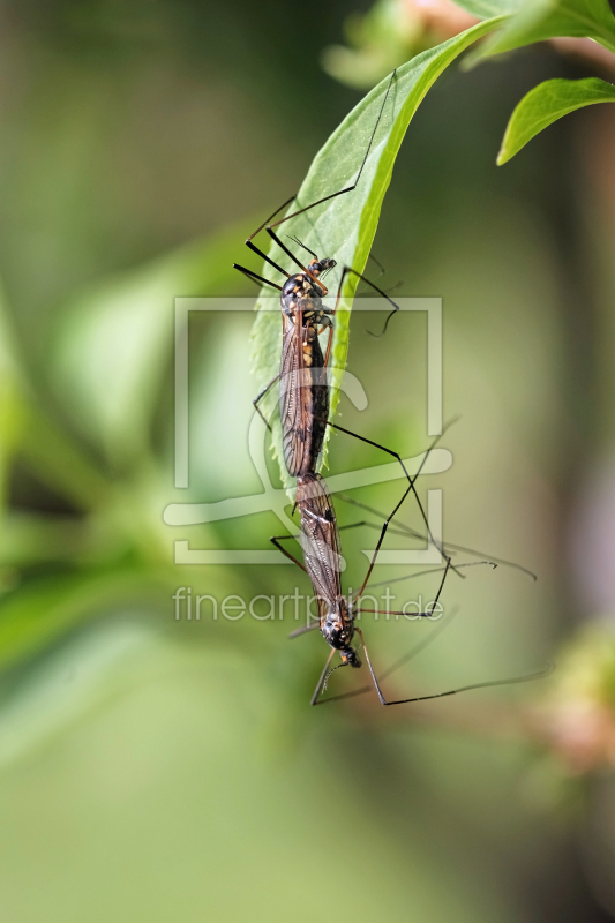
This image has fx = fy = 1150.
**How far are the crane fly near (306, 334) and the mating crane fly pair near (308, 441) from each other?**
8 mm

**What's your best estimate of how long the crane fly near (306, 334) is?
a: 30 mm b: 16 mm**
a

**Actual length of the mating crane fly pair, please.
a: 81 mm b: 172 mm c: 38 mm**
c

